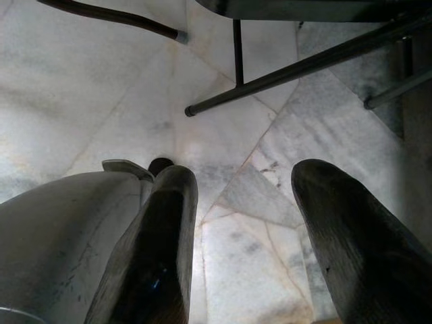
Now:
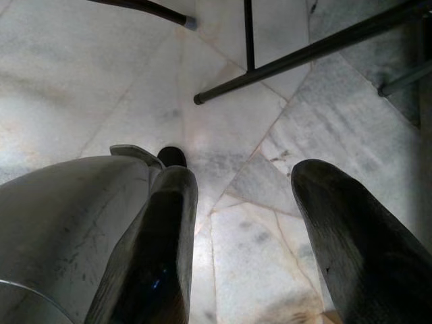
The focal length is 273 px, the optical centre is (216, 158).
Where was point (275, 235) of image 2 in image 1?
[265, 245]
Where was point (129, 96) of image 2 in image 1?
[121, 108]
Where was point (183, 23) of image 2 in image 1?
[175, 38]
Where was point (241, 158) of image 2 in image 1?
[232, 169]
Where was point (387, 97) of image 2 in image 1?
[373, 110]
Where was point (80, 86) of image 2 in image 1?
[72, 97]
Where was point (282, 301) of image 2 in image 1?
[273, 311]
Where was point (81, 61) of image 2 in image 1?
[73, 73]
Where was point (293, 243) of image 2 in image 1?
[283, 253]
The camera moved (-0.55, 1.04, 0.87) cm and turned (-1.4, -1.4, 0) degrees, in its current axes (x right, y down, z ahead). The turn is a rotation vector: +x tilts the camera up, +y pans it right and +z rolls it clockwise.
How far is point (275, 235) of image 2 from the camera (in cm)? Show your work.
In image 1: (265, 245)
Lens distortion: small
Without the rotation = (265, 245) rotated by (1.4, 1.4, 0) degrees = (272, 238)
Shift in x = 272 − 275 = -3 px, too small to triangulate
Depth ≈ 65.4 cm
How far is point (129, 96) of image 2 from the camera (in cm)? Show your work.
In image 1: (121, 108)
Lens distortion: small
Without the rotation = (121, 108) rotated by (1.4, 1.4, 0) degrees = (128, 102)
Shift in y = 102 − 96 = 6 px, too small to triangulate
Depth ≈ 61.4 cm
